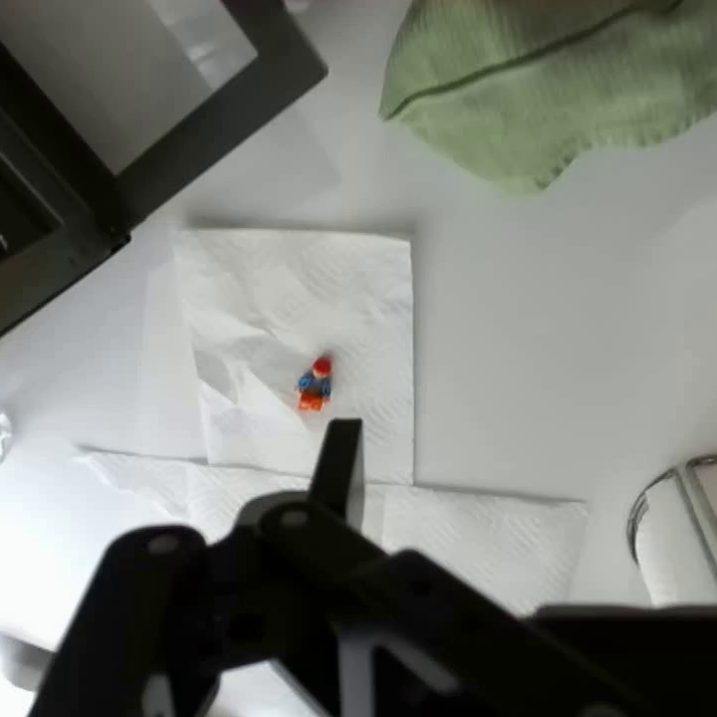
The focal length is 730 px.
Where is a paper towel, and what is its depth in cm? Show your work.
Position in the image: (295, 295)
Edges: (194, 357), (412, 357)
Apparent size = 412 - 194 = 218 px
Physical size ≈ 15.1 cm
Distance = focal length * physical size / apparent size = 730 * 15.1 / 218 = 50.6 cm
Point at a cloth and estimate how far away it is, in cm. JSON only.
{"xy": [529, 81], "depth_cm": 33.3}
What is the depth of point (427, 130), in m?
0.387
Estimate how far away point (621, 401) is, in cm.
49.2
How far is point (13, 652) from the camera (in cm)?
65.1
